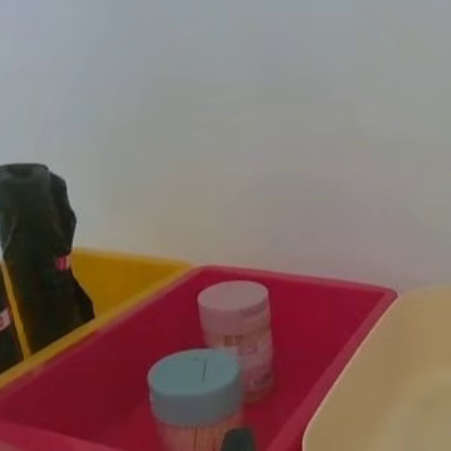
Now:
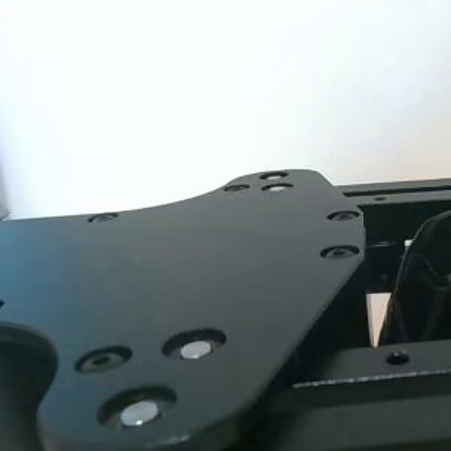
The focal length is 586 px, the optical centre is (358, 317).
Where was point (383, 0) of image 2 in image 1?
out of view
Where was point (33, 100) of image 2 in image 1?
out of view
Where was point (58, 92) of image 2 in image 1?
out of view
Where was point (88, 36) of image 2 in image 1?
out of view
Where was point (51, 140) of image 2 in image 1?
out of view
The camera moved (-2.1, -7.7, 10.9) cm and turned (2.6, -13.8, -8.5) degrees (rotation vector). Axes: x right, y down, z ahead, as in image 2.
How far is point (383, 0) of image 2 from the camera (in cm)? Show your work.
In image 1: out of view, so can't triangulate
Depth by eye ≈ 39.7 cm
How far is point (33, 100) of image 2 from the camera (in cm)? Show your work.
In image 1: out of view, so can't triangulate
Depth by eye ≈ 67.6 cm
